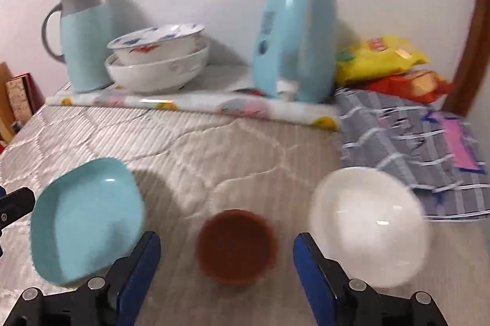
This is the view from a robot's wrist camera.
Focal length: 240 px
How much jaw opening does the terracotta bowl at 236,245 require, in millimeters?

71 mm.

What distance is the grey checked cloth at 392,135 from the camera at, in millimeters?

266 mm.

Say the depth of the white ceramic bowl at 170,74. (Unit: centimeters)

35.6 cm.

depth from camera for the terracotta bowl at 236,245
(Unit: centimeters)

21.9 cm.

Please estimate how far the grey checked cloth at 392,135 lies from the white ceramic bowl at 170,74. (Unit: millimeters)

338 mm.

